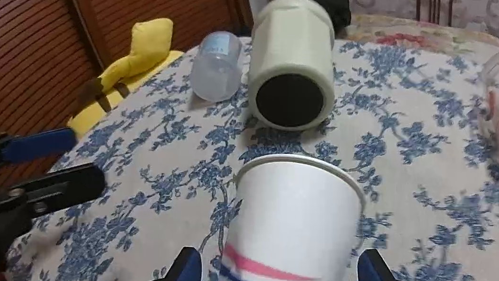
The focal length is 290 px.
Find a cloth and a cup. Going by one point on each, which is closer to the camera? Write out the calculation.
Cloth: at (459, 209), depth ≈ 16.7 cm
Cup: at (291, 237), depth ≈ 11.1 cm
Compare the depths: 11.1 < 16.7
Answer: cup
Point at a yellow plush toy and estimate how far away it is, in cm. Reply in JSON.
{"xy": [151, 53], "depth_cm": 61.0}
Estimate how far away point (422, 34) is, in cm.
100.9
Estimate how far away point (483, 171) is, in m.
0.183
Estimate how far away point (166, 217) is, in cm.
20.5
